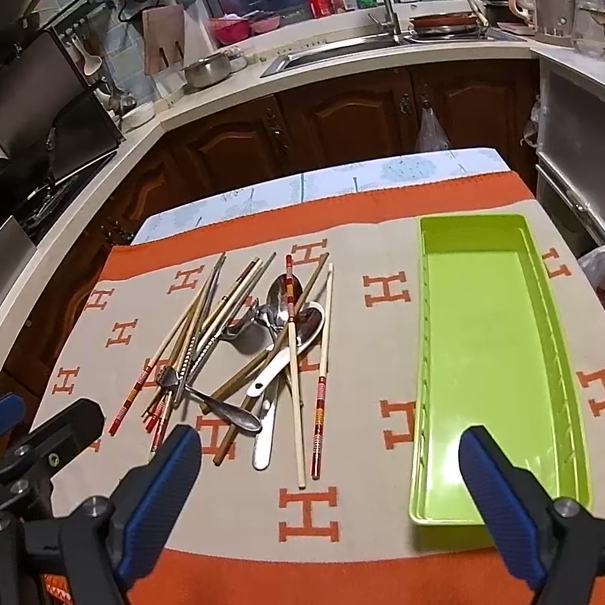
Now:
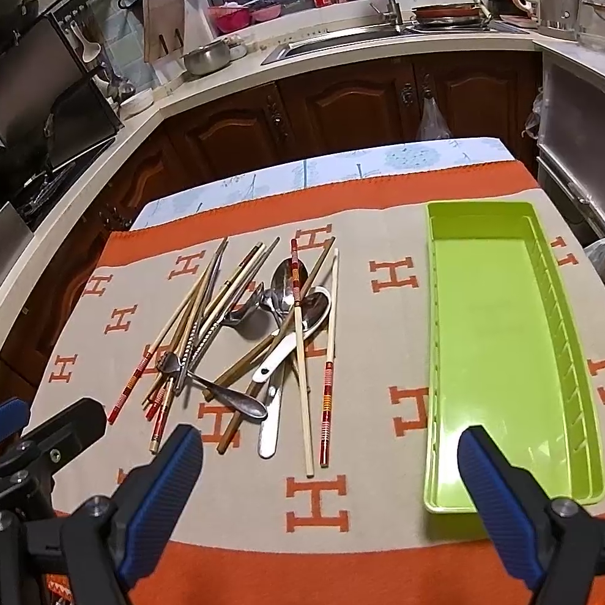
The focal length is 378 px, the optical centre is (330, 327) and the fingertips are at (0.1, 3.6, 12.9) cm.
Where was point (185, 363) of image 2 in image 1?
[183, 377]
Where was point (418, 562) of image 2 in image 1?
[407, 572]
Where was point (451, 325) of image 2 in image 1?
[442, 339]
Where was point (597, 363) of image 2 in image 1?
[588, 375]
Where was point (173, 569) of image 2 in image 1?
[170, 576]
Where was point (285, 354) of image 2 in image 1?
[279, 369]
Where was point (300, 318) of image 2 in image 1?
[294, 334]
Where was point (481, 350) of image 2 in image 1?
[472, 363]
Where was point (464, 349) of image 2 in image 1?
[455, 363]
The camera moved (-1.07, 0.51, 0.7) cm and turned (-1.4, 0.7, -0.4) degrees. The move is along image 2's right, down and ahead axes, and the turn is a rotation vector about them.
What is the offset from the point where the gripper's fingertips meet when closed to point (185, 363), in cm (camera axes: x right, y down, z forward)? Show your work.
Same point in image 1: (183, 377)
Lens distortion: small
Without the rotation = (183, 377) rotated by (1.4, -0.7, 0.4) degrees = (178, 367)
Shift in x = 178 - 185 = -7 px, too small to triangulate
Estimated depth ≈ 35.6 cm
Right of the camera ≈ -14.5 cm
Down from the camera ≈ 3.6 cm
From the fingertips = (right, down, depth) - fingertips = (-14.5, 3.6, 35.6) - (0.1, 3.6, 12.9) = (-14.6, 0.0, 22.7) cm
Is that point where the fingertips would close? no
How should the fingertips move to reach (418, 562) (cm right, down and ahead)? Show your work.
Same point in image 1: (407, 572)
Lens distortion: too large to triangulate
Estimated depth ≈ 21.3 cm
Right of the camera ≈ 5.9 cm
Down from the camera ≈ 15.8 cm
From the fingertips = (right, down, depth) - fingertips = (5.9, 15.8, 21.3) - (0.1, 3.6, 12.9) = (5.8, 12.2, 8.4) cm
Is that point where the fingertips would close? no
